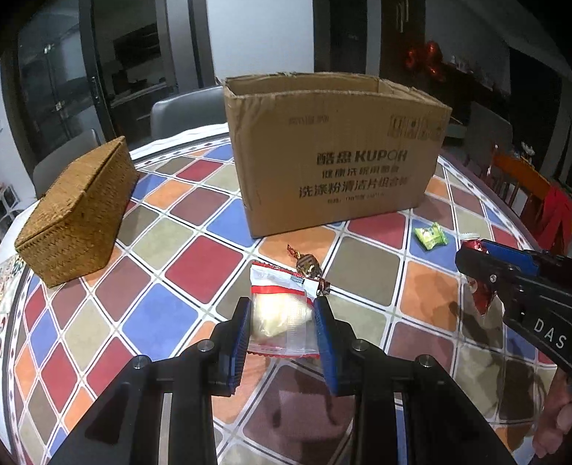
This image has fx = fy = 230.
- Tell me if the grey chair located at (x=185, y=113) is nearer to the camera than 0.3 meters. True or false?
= false
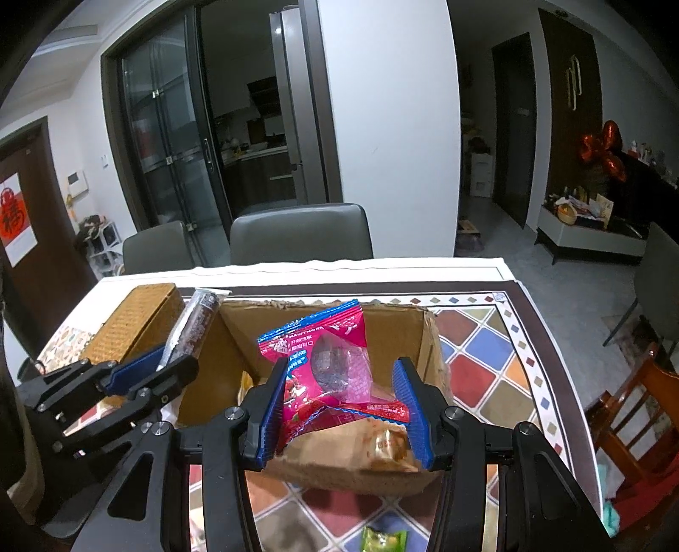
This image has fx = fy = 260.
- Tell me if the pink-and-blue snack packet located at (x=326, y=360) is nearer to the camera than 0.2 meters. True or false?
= true
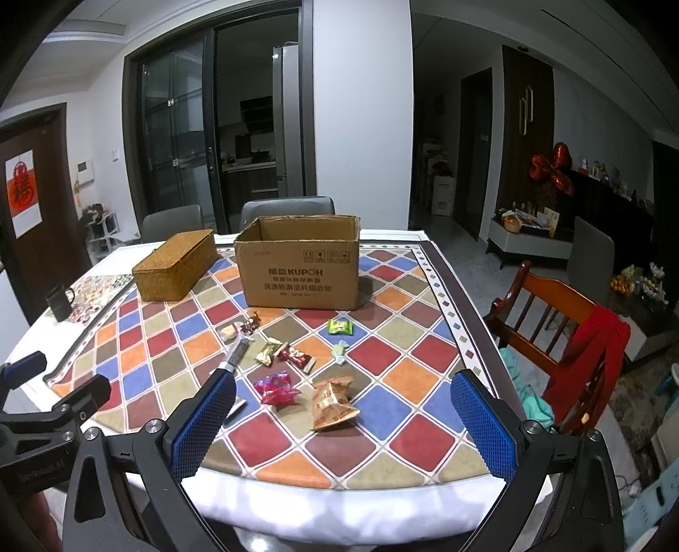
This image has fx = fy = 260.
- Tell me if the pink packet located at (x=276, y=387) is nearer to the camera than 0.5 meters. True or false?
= true
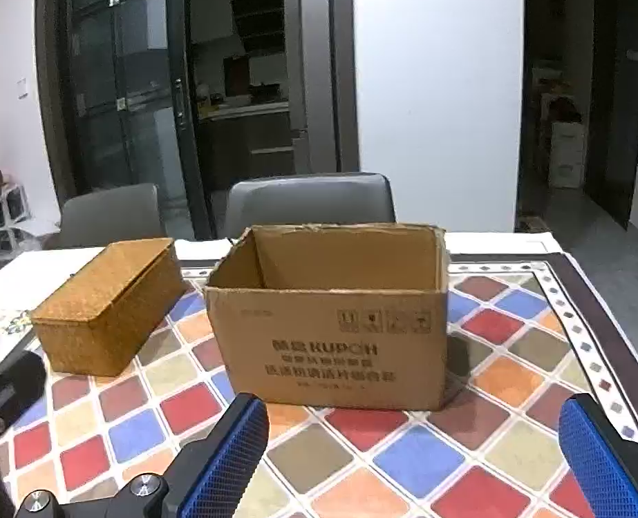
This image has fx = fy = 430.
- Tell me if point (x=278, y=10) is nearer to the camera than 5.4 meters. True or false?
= true
